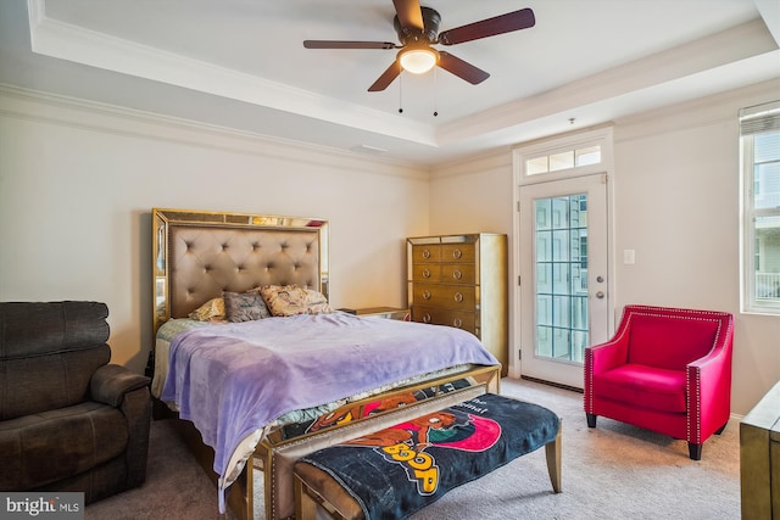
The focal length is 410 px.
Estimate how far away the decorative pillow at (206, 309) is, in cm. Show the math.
Edge pixels: (189, 313), (225, 310)
Real size ≈ 29.7 cm
Size in pixels = √((225 - 189)² + (313 - 310)²) = 36 px
Depth = focal length × real size / size in pixels = 410 × 29.7 / 36 = 338.2 cm
